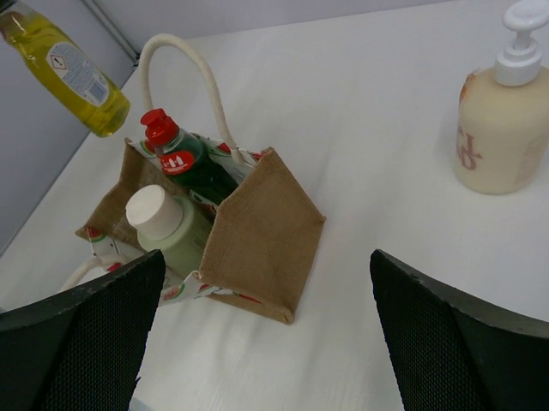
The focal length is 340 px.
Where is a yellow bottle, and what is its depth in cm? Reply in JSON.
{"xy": [52, 57], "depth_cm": 38.9}
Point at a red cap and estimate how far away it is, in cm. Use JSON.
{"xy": [163, 128], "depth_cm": 31.8}
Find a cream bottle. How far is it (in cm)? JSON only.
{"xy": [503, 98], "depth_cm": 27.0}
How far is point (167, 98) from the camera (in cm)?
72.8
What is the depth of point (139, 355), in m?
0.120
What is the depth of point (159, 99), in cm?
73.9
